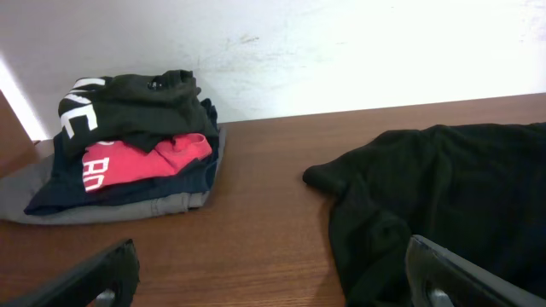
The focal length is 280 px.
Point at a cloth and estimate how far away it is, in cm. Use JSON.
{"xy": [118, 163], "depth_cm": 35.9}
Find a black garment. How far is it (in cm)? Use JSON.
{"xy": [448, 182], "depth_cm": 35.4}
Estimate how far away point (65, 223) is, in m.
0.364
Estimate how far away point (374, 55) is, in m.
0.557
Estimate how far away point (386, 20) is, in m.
0.526
